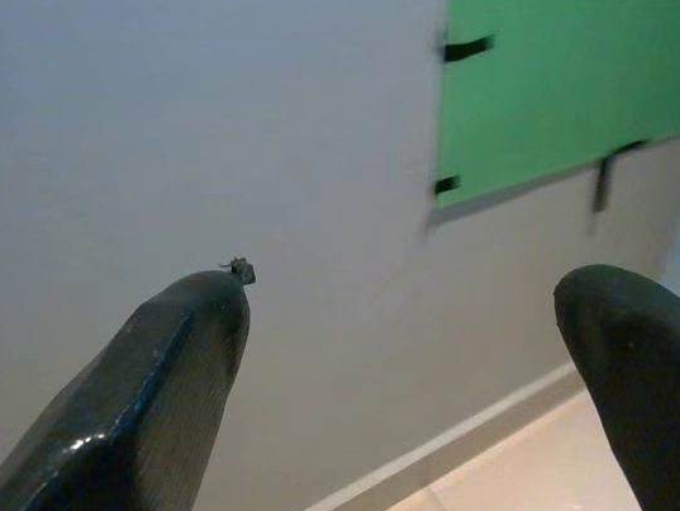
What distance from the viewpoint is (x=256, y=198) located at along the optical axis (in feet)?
1.594

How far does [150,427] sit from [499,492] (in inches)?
36.53

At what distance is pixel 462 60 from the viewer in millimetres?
515

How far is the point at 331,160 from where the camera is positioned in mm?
504

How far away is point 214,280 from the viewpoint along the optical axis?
0.092 meters

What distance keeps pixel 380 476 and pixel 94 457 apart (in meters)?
0.824

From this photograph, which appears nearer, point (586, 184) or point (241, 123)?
point (241, 123)

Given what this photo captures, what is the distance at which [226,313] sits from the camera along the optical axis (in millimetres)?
88

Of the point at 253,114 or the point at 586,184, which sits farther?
the point at 586,184

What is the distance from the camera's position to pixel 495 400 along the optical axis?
0.887 meters

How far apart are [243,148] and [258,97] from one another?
1.86 inches

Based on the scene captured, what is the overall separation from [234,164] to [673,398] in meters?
0.429

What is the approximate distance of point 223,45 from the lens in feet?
1.341

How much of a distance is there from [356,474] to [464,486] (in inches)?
8.23

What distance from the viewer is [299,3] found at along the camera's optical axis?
0.420 metres

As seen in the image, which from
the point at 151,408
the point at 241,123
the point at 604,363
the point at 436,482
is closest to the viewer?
the point at 151,408

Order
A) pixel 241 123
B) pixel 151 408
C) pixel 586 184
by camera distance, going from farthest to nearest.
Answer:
1. pixel 586 184
2. pixel 241 123
3. pixel 151 408

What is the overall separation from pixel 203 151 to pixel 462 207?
32.1 centimetres

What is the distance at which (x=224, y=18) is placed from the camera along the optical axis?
400mm

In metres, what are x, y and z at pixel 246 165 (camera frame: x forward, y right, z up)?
(0.467, -0.084, 0.080)

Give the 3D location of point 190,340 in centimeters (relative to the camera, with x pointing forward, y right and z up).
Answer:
(7.2, -2.1, -1.2)

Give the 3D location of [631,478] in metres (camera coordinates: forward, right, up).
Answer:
(0.078, 0.045, -0.035)

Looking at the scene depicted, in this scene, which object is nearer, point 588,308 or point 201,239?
point 588,308
